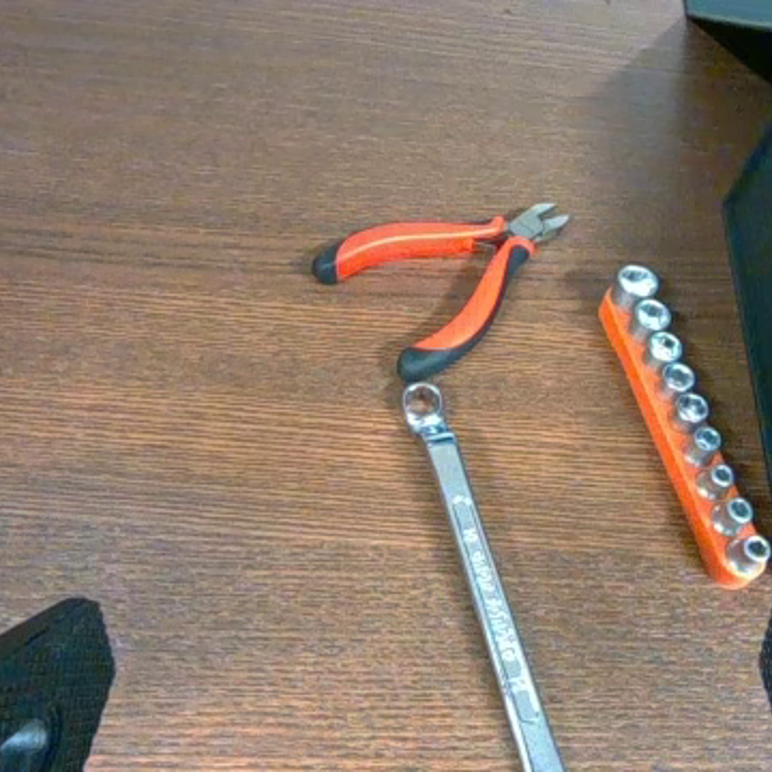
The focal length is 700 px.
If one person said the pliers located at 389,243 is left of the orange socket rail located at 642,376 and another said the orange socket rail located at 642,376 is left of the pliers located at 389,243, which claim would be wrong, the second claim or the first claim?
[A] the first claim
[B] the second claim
B
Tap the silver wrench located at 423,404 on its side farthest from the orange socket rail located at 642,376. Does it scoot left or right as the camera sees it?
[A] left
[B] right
B
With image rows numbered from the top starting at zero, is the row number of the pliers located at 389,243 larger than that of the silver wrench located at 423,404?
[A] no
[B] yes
A
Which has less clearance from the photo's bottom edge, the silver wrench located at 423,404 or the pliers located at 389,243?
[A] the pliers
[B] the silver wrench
B
